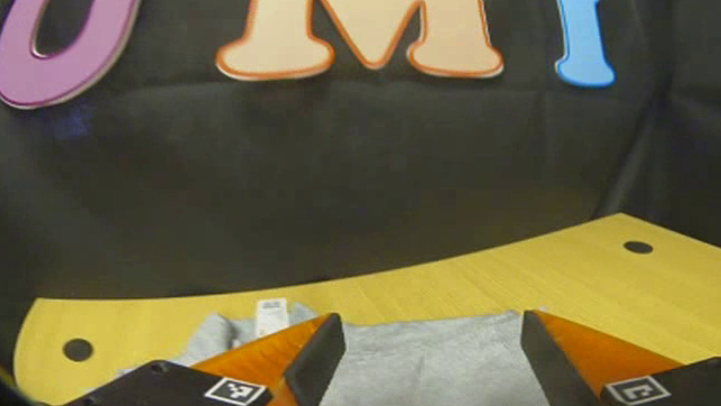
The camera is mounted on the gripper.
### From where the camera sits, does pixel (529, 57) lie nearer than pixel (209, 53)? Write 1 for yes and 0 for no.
0

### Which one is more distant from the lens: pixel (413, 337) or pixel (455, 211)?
pixel (455, 211)

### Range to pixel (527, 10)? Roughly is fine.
407 mm

